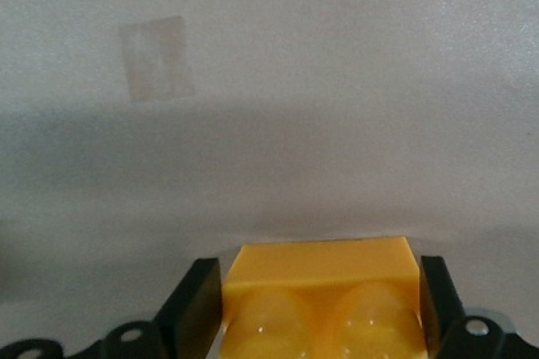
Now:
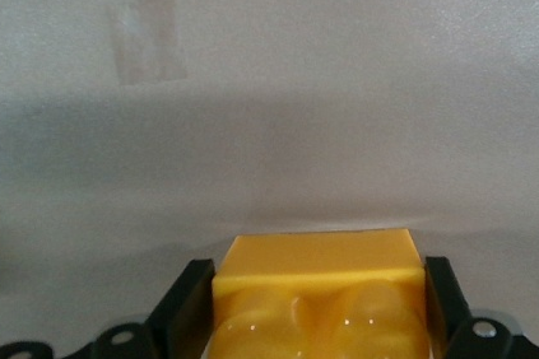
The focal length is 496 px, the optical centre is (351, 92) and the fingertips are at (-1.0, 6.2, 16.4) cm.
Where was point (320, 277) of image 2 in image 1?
[323, 282]
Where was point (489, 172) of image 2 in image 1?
[481, 185]
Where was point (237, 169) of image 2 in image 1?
[242, 182]
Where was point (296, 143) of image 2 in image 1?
[298, 157]
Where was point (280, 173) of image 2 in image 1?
[283, 185]
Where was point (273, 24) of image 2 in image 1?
[276, 45]
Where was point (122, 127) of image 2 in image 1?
[133, 142]
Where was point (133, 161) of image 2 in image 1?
[142, 173]
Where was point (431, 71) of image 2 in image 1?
[425, 90]
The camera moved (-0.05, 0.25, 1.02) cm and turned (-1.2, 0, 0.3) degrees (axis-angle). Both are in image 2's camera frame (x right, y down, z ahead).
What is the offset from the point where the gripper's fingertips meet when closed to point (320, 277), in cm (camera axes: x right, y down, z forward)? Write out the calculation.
In image 1: (323, 282)
Lens distortion: small
Without the rotation = (323, 282) rotated by (1.2, 0, -0.3) degrees = (324, 270)
Parallax in y = 270 - 277 = -7 px, too small to triangulate
Depth by eye ≈ 14.2 cm
Right of the camera = (x - centre x) * depth / focal length = (320 - 351) * 14.2 / 496 = -0.9 cm
Down from the camera = (y - centre y) * depth / focal length = (277 - 92) * 14.2 / 496 = 5.3 cm
From the fingertips = (right, down, depth) - fingertips = (-0.9, 5.3, 14.2) - (-1.0, 6.2, 16.4) = (0.1, -0.9, -2.2) cm
Would the fingertips close on that exact spot? maybe
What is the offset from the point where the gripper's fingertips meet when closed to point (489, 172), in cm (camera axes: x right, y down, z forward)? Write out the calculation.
In image 1: (481, 185)
Lens distortion: small
Without the rotation = (481, 185) rotated by (1.2, 0, -0.3) degrees = (481, 174)
Parallax in x = 481 - 489 = -8 px, too small to triangulate
Depth by eye ≈ 18.0 cm
Right of the camera = (x - centre x) * depth / focal length = (489 - 351) * 18.0 / 496 = 5.0 cm
Down from the camera = (y - centre y) * depth / focal length = (172 - 92) * 18.0 / 496 = 2.9 cm
From the fingertips = (right, down, depth) - fingertips = (5.0, 2.9, 18.0) - (-1.0, 6.2, 16.4) = (6.0, -3.3, 1.6) cm
Would the fingertips close on that exact spot? no
